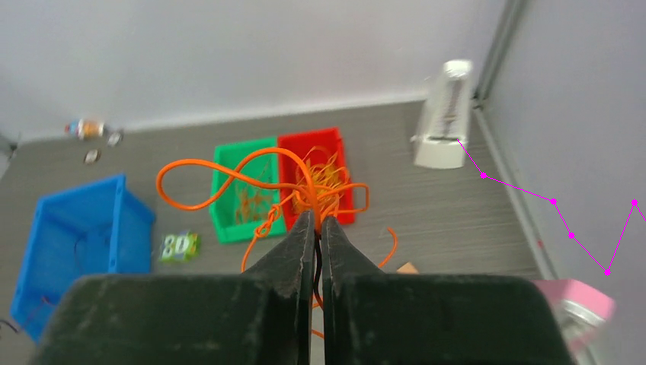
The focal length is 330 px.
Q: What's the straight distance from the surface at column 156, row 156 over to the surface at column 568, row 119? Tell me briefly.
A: That's roughly 0.795 metres.
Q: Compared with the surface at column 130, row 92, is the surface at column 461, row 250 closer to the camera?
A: yes
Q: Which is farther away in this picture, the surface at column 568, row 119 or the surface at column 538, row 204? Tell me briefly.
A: The surface at column 538, row 204, I'd say.
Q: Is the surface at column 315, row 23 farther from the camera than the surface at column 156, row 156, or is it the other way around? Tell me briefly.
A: I think the surface at column 156, row 156.
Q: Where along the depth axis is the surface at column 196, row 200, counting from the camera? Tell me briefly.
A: Somewhere near 0.666 metres.
